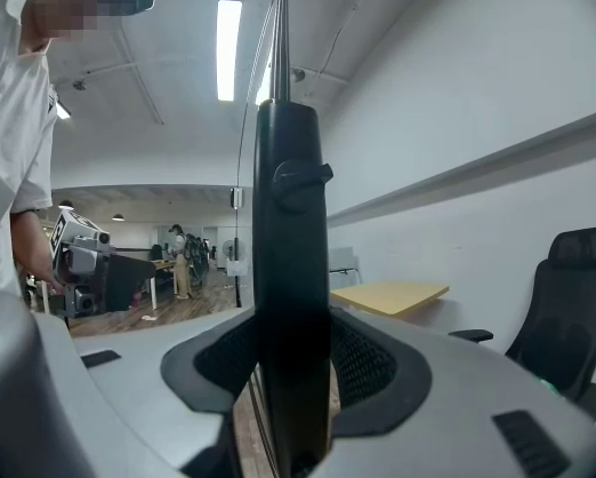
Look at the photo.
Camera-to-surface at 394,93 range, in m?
~1.16 m
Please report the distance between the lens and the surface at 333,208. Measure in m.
~2.37 m
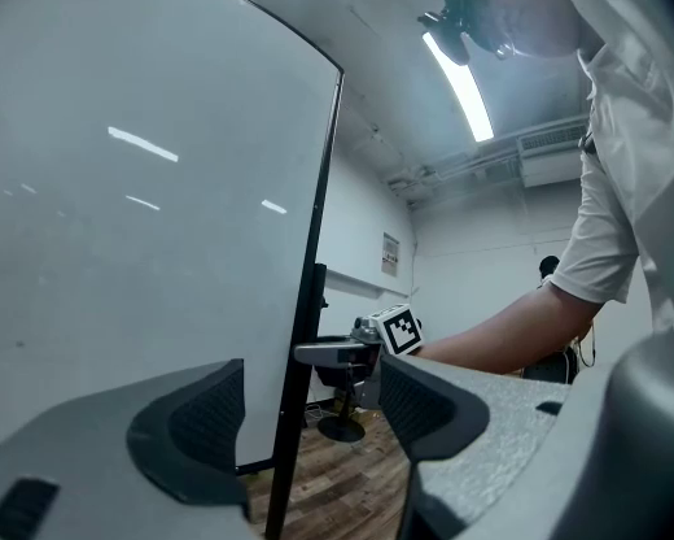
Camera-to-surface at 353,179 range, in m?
~2.39 m
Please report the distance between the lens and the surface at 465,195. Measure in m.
~2.93 m
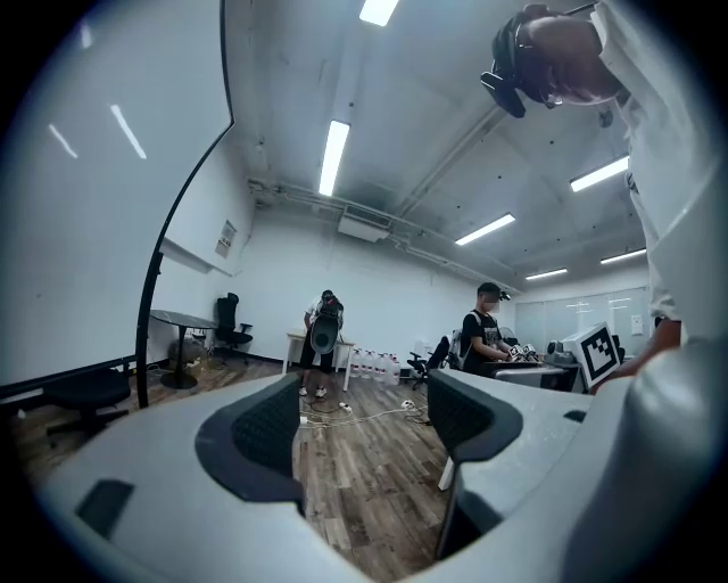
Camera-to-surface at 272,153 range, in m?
~2.12 m
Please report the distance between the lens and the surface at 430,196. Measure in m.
~3.18 m
